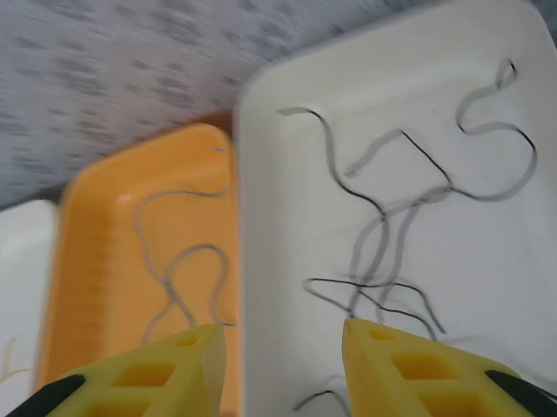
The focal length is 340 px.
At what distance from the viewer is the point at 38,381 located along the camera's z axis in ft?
1.15

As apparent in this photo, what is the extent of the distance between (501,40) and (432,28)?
5.6cm

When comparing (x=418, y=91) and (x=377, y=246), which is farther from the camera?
(x=418, y=91)

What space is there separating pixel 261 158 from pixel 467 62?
0.710ft

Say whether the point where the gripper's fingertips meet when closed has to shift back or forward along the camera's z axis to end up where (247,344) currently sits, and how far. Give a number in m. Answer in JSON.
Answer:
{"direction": "forward", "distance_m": 0.177}

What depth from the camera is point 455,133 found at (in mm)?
317

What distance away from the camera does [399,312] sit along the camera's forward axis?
11.56 inches

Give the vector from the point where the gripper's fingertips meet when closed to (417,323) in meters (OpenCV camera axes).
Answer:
(0.115, 0.062, 0.192)

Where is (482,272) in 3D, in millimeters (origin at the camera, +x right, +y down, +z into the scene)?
(167, 52, 278)

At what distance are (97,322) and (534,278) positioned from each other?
455 mm

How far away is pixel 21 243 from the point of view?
547 mm

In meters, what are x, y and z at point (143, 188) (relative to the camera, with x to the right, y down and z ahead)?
(-0.182, -0.027, 0.453)

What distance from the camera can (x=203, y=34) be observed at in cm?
29.8

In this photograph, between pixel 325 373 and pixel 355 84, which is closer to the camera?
pixel 325 373

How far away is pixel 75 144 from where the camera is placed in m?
0.41

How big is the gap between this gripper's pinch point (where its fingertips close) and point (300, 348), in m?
0.24

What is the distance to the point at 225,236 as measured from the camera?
389mm

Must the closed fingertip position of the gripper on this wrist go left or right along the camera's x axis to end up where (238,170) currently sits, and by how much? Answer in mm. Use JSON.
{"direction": "left", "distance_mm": 40}

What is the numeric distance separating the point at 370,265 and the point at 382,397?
0.861 ft

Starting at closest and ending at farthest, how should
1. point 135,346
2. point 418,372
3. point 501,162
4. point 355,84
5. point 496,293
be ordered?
1. point 418,372
2. point 496,293
3. point 501,162
4. point 355,84
5. point 135,346

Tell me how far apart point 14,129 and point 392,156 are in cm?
40.7

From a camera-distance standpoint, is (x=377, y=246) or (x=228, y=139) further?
(x=228, y=139)

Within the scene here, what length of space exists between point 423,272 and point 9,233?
595 millimetres

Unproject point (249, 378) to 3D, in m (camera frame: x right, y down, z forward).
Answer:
(-0.024, 0.132, 0.262)

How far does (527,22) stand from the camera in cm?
24.8

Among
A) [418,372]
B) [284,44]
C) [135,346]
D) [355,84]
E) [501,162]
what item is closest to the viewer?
[418,372]

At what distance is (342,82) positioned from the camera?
346mm
